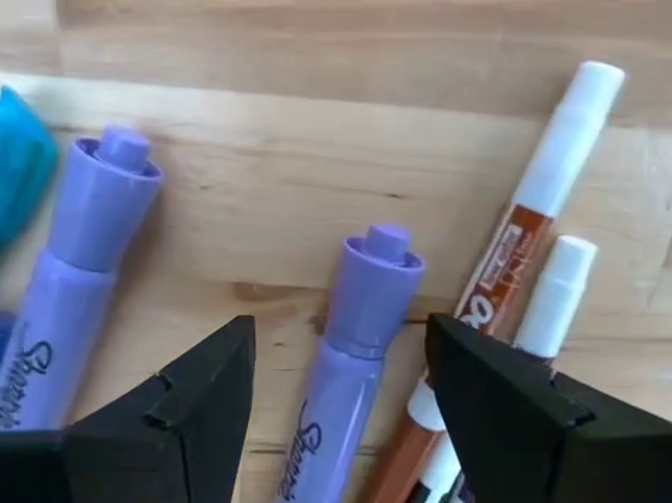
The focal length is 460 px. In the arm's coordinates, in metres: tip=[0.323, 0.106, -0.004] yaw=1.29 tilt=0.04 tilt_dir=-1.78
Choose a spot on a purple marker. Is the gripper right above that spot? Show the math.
Purple marker: at (364, 317)
Where the gripper would land: (345, 333)
Gap right in the picture ≈ 0.003 m
Gap up in the picture ≈ 0.006 m
Picture right, in the arm's axes = (cos(yaw), sin(yaw)) = (cos(1.29), sin(1.29)) = (0.277, 0.961)
Picture up, in the arm's axes = (-sin(yaw), cos(yaw)) = (-0.961, 0.277)
Move = gap right · picture right + gap up · picture up = 0.003 · (0.277, 0.961) + 0.006 · (-0.961, 0.277) = (-0.005, 0.005) m
Target = tip + move = (0.323, 0.106) + (-0.005, 0.005) = (0.318, 0.111) m
Distance to move = √((-0.005)² + 0.005²) = 0.007 m
Lined up (within 0.02 m)? 0.007 < 0.02, so yes
